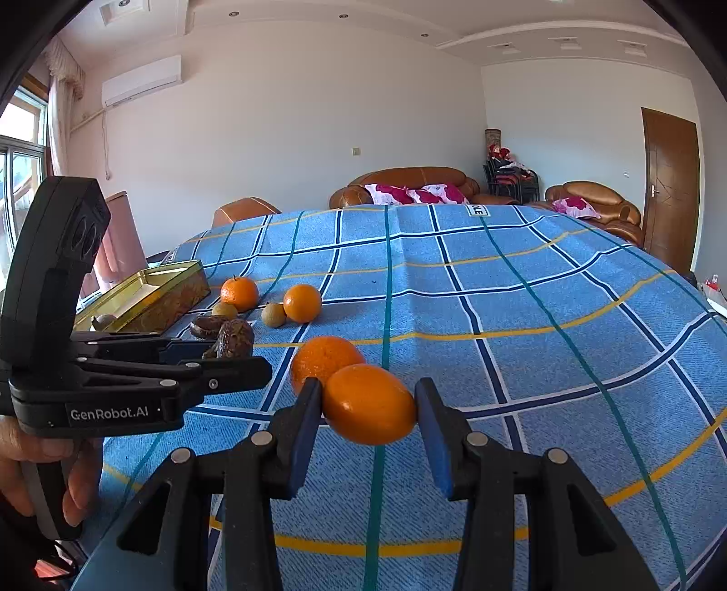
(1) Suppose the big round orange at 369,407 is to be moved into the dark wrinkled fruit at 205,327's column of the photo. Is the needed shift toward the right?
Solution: No
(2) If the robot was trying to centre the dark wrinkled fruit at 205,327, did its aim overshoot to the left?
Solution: No
